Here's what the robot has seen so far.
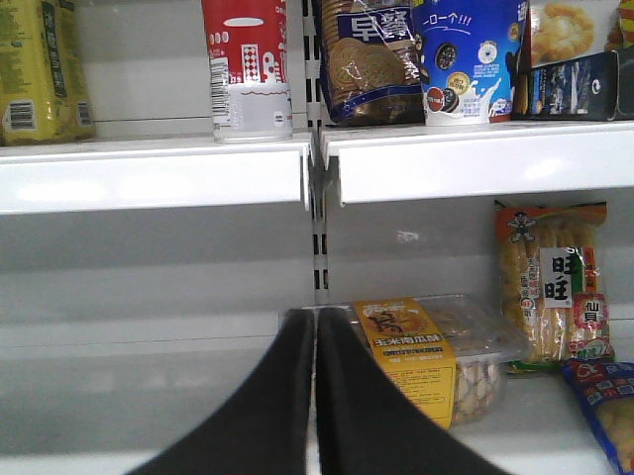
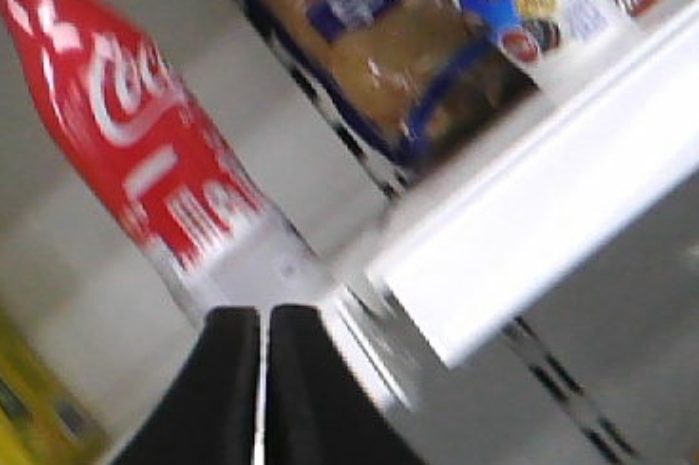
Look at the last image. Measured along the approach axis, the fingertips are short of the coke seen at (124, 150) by 22.1 centimeters.
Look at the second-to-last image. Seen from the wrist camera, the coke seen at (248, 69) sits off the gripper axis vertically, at 5.1 centimeters up.
